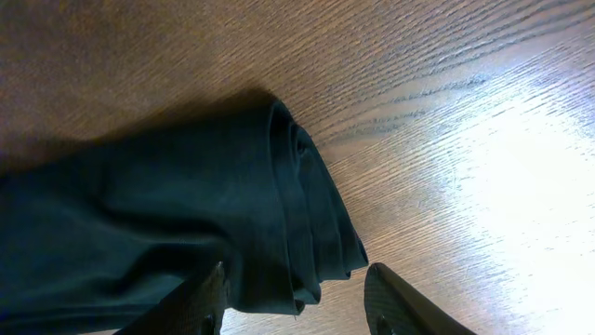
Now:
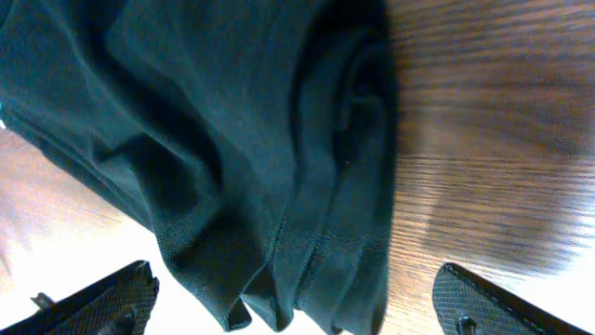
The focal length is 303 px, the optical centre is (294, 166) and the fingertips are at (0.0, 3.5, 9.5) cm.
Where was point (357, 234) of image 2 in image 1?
[330, 217]
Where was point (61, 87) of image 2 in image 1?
[65, 255]
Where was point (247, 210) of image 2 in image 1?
[260, 247]
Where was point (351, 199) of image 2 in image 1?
[317, 201]
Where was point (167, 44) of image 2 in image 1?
[166, 180]
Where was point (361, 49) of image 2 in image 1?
[295, 132]
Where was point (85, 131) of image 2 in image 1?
[84, 281]
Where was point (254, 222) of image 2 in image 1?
[269, 251]
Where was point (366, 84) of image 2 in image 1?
[301, 146]
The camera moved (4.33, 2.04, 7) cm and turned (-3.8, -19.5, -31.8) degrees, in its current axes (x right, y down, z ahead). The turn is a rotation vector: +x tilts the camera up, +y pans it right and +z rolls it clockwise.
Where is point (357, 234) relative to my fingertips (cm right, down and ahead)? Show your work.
In image 1: (330, 217)
Lens distortion: small
With the camera's turn undone = (330, 217) rotated by (3.8, 19.5, 31.8) degrees = (406, 242)
Parallax in x = 406 - 357 = 49 px
Pixels from centre = 406 - 294 = 112 px
Depth = (focal length × move right - pixels from centre × move ahead) / parallax = (303 × 4.33 - 112 × 7) / 49 = (1311.99 - 784) / 49 = 527.99 / 49 = 10.8 cm
Right of the camera = (x - centre x) × depth / focal length = (357 - 294) × 10.8 / 303 = 2.2 cm
Down from the camera = (y - centre y) × depth / focal length = (234 - 166) × 10.8 / 303 = 2.4 cm
Offset = (right, down, depth) - fingertips = (2.2, 2.4, 10.8) - (0.0, 3.5, 9.5) = (2.2, -1.1, 1.3) cm
Is that point where the fingertips would close? no
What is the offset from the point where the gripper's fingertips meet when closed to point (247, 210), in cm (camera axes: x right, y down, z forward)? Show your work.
In image 1: (260, 247)
Lens distortion: small
With the camera's turn undone = (260, 247) rotated by (3.8, 19.5, 31.8) degrees = (327, 225)
Parallax in x = 327 - 247 = 80 px
Pixels from centre = 327 - 294 = 33 px
Depth = (focal length × move right - pixels from centre × move ahead) / parallax = (303 × 4.33 - 33 × 7) / 80 = (1311.99 - 231) / 80 = 1080.99 / 80 = 13.5 cm
Right of the camera = (x - centre x) × depth / focal length = (247 - 294) × 13.5 / 303 = -2.1 cm
Down from the camera = (y - centre y) × depth / focal length = (210 - 166) × 13.5 / 303 = 2.0 cm
Offset = (right, down, depth) - fingertips = (-2.1, 2.0, 13.5) - (0.0, 3.5, 9.5) = (-2.1, -1.5, 4.0) cm
Is that point where the fingertips would close? no
